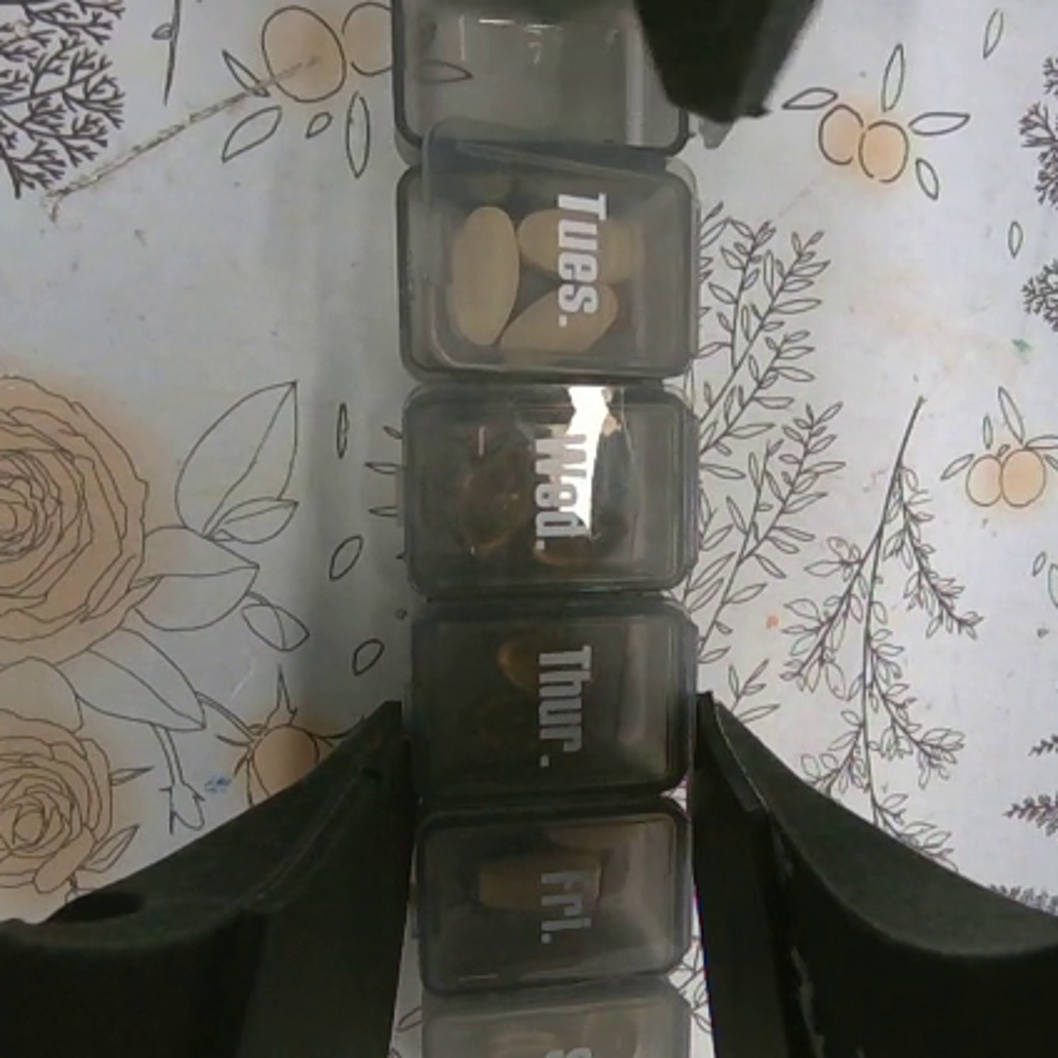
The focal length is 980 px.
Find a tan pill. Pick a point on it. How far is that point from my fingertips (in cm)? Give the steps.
Where the fingertips would meet: pixel (555, 726), depth ≈ 14.9 cm
Tan pill: pixel (482, 288), depth ≈ 12.1 cm
Ahead = object depth − fingertip depth = 12.1 − 14.9 = -2.8 cm
Right of the fingertips ≈ -0.9 cm
Down from the fingertips ≈ -5.8 cm
Distance = √(ahead² + right² + down²) = √((-2.8)² + (-0.9)² + (-5.8)²) = 6.5 cm
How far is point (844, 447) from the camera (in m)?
0.164
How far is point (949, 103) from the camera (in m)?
0.160
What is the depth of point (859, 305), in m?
0.161
